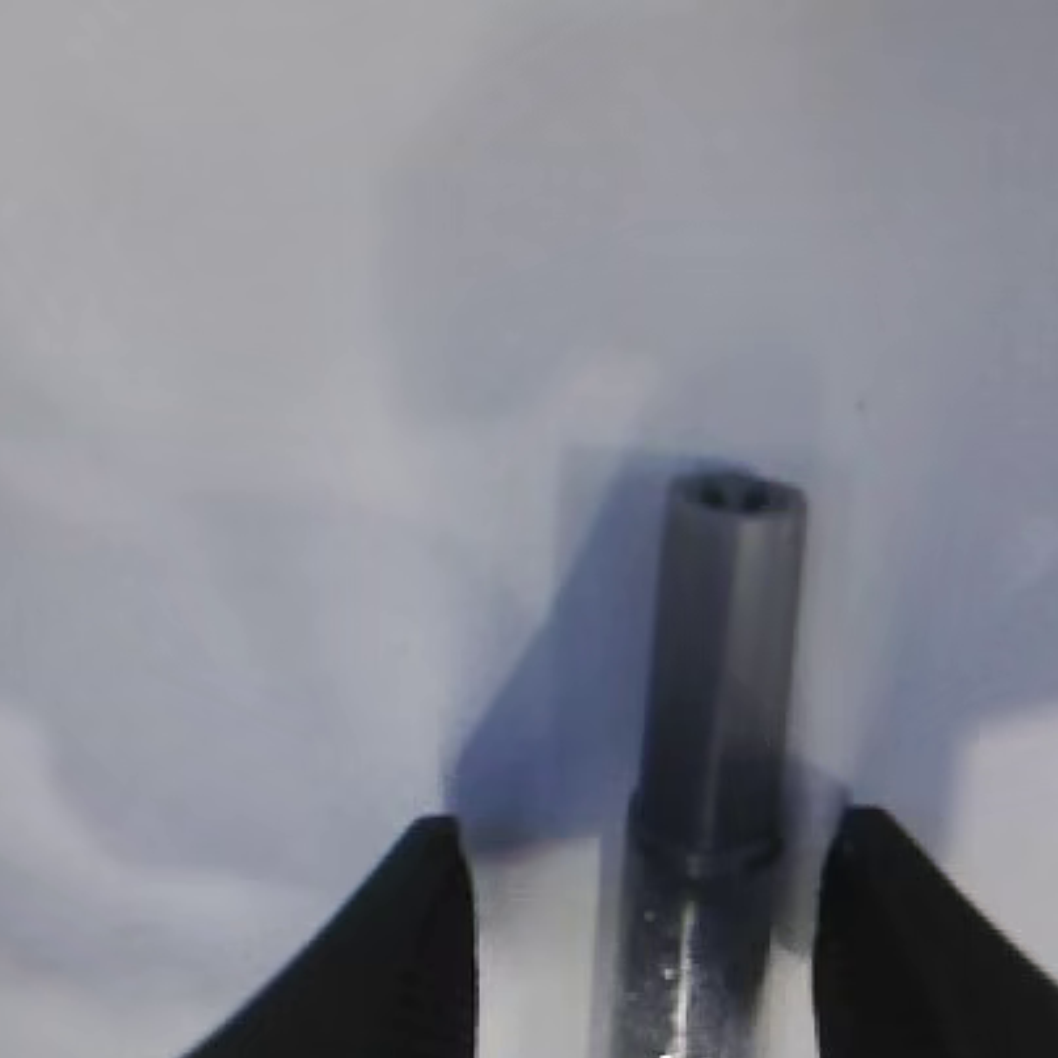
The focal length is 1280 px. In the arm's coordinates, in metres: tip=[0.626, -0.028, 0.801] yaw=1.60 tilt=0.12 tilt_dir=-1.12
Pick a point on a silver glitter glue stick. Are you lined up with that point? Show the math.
Silver glitter glue stick: at (697, 1048)
Where the gripper would land: (637, 848)
Offset right in the image ≈ 0.007 m
Offset up in the image ≈ -0.014 m
Image right, in the arm's axes = (cos(yaw), sin(yaw)) = (cos(1.60), sin(1.60)) = (-0.029, 1.000)
Image up, in the arm's axes = (-sin(yaw), cos(yaw)) = (-1.000, -0.029)
Move = offset right · image right + offset up · image up = 0.007 · (-0.029, 1.000) + (-0.014) · (-1.000, -0.029) = (0.014, 0.007) m
New position = tip + move = (0.626, -0.028) + (0.014, 0.007) = (0.640, -0.021) m
Distance to move = √(0.014² + 0.007²) = 0.016 m
Lined up (within 0.02 m)? 0.016 < 0.02, so yes
